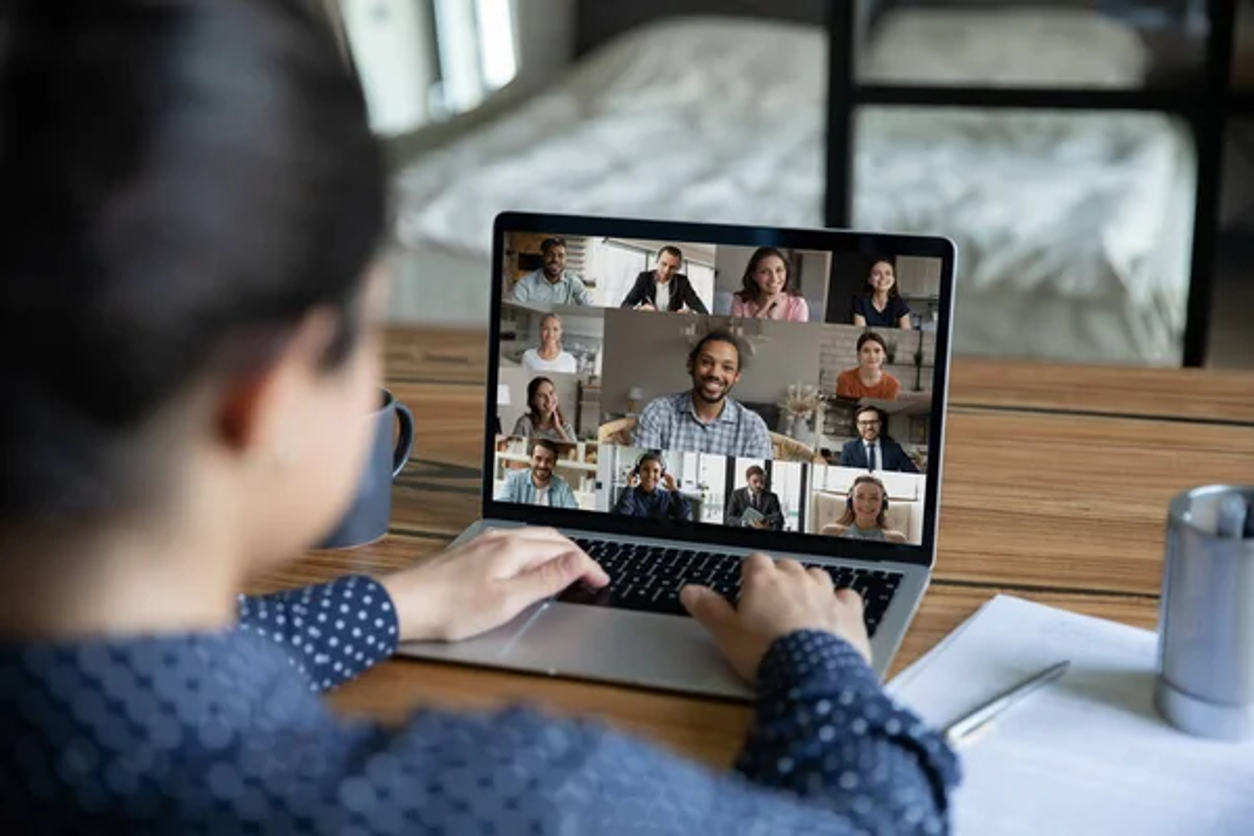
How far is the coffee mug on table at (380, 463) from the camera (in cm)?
120.1
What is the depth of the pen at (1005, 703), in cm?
91.4
